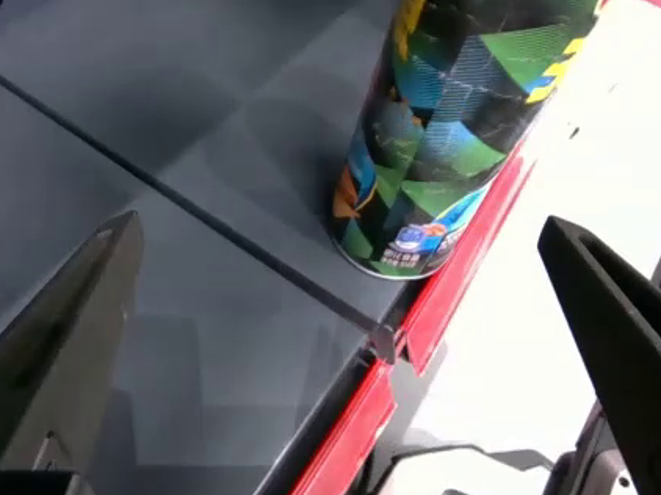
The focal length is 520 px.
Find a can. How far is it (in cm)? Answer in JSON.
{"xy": [492, 24], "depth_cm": 14.2}
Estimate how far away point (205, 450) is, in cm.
20.4
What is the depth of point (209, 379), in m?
0.218
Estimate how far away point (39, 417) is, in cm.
7.6
